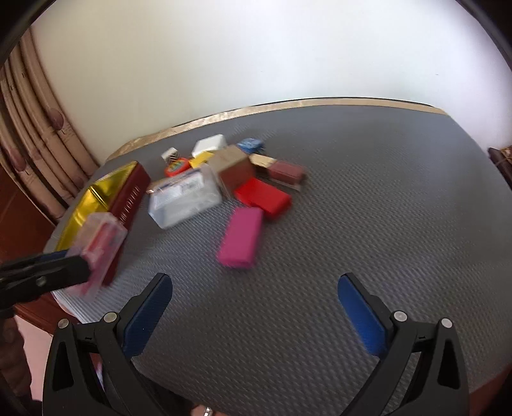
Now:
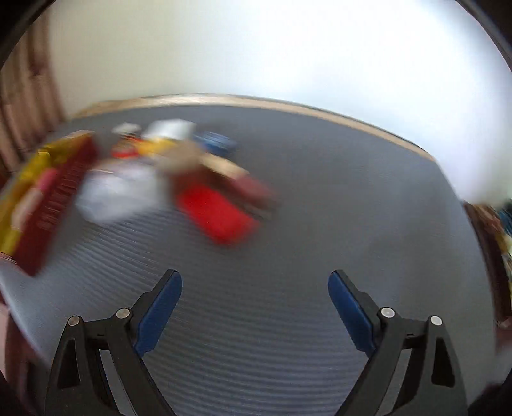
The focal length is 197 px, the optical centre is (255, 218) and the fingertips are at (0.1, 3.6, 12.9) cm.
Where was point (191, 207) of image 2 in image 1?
[245, 196]
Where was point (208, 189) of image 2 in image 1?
[256, 180]
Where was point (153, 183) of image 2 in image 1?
[207, 186]
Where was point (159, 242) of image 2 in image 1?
[215, 231]
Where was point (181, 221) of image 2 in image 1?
[234, 209]
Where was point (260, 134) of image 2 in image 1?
[285, 130]
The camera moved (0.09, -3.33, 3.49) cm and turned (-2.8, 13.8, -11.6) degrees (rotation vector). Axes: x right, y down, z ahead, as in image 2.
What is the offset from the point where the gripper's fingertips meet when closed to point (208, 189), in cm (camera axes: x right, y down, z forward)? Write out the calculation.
In image 1: (256, 180)
Lens distortion: small
With the camera's turn undone = (256, 180) rotated by (2.8, -13.8, 11.6) degrees = (217, 165)
Shift in y = 165 − 189 = -24 px
Pixels from centre = 165 − 218 = -53 px
Depth = (focal length × move down − pixels from centre × move ahead) ÷ shift = (197 × (-3.33) − (-53) × 3.49) ÷ (-24) = (-656.01 − (-184.97)) ÷ (-24) = -471.04 ÷ (-24) = 19.6 cm
Right of the camera = (x − centre x) × depth ÷ focal length = (208 − 255) × 19.6 ÷ 197 = -4.7 cm
Down from the camera = (y − centre y) × depth ÷ focal length = (189 − 218) × 19.6 ÷ 197 = -2.9 cm
From the fingertips = (right, down, depth) − fingertips = (-4.7, -2.9, 19.6) − (0.1, 3.6, 12.9) = (-4.8, -6.5, 6.7) cm
Is that point where the fingertips would close? no
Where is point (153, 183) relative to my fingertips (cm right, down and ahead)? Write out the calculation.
In image 1: (207, 186)
Lens distortion: too large to triangulate
Depth by eye ≈ 17.6 cm
Right of the camera ≈ -10.2 cm
Down from the camera ≈ -3.5 cm
From the fingertips = (right, down, depth) − fingertips = (-10.2, -3.5, 17.6) − (0.1, 3.6, 12.9) = (-10.3, -7.1, 4.7) cm
Is that point where the fingertips would close? no
